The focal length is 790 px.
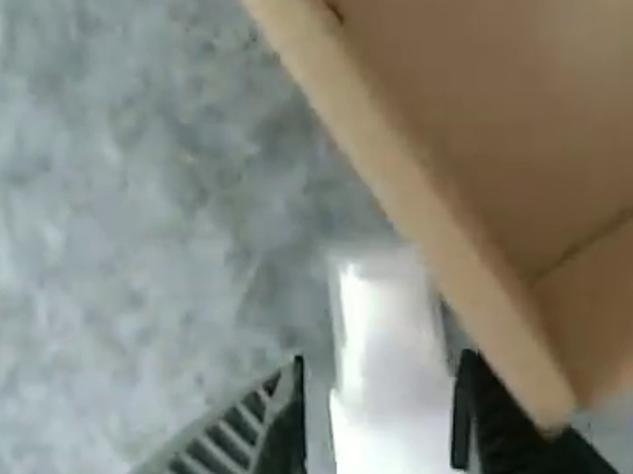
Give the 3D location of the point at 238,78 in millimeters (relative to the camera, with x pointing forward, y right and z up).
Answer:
(136, -13, 26)

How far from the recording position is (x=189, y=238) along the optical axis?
141 mm

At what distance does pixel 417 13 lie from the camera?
0.427 feet

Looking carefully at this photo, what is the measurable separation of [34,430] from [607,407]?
105 mm

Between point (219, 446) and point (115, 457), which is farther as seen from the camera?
point (115, 457)

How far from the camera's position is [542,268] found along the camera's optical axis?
0.132 meters

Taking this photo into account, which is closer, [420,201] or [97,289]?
[420,201]

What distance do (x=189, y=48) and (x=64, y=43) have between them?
21mm

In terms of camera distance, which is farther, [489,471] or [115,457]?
[115,457]

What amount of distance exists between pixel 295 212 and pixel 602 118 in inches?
2.11

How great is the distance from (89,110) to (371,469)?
7.6 centimetres

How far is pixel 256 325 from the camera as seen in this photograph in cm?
14.2

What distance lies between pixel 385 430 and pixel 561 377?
0.148ft

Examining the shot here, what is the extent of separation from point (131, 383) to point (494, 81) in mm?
83

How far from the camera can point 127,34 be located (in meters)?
0.138

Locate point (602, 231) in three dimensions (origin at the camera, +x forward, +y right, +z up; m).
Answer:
(0.131, 0.048, 0.001)

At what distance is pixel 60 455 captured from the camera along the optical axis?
0.150 m

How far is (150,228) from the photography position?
142 mm

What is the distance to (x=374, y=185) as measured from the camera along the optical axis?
8.4cm

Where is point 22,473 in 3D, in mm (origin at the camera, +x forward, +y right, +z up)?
(151, -54, -44)

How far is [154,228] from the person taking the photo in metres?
0.142
